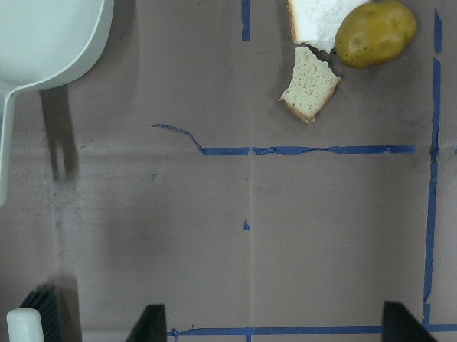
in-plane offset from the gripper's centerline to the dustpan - left by 24.7 cm; up by 20.1 cm
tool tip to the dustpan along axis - 29.4 cm
